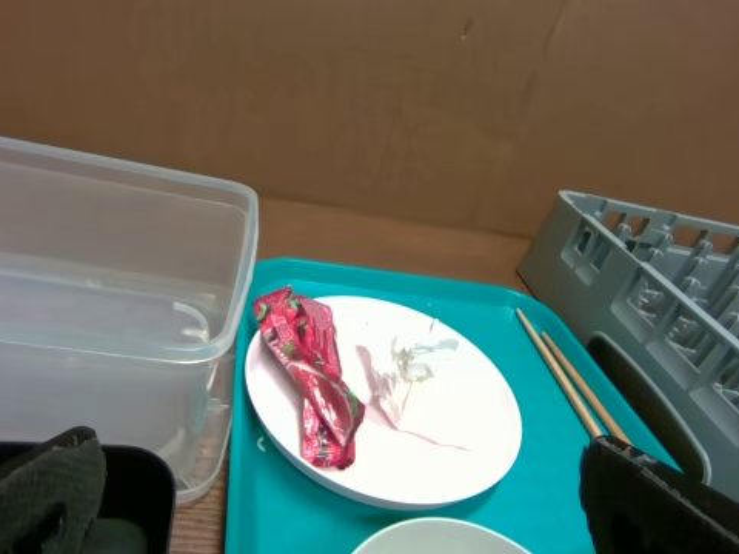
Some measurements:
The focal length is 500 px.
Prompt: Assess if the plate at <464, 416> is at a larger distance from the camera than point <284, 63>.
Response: no

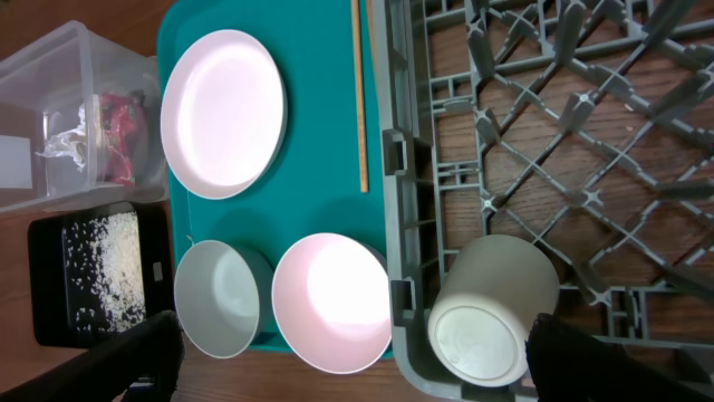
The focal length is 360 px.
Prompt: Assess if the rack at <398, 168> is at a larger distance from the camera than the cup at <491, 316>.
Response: yes

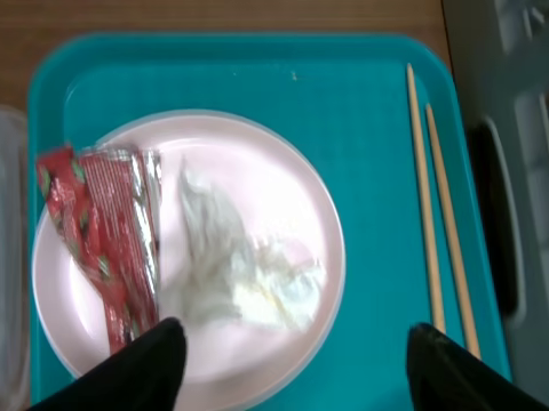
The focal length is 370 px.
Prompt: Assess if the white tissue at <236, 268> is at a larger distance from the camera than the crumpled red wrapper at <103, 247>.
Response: yes

